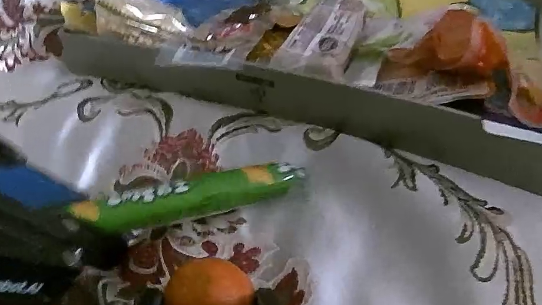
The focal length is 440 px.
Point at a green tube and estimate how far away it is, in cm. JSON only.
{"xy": [220, 190], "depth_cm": 19.7}
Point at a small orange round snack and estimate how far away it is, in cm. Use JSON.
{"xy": [210, 297], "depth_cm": 13.0}
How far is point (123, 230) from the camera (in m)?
0.18
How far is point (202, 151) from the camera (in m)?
0.23
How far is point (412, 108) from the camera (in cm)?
19.0
